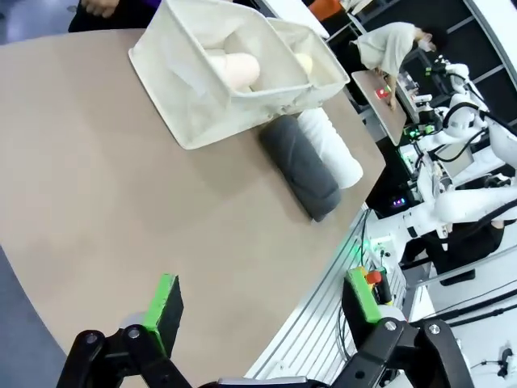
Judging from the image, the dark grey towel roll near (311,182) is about 20.5 cm long.
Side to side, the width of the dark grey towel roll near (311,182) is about 8.0 cm.
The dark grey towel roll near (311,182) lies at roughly 55.6 cm from the camera.
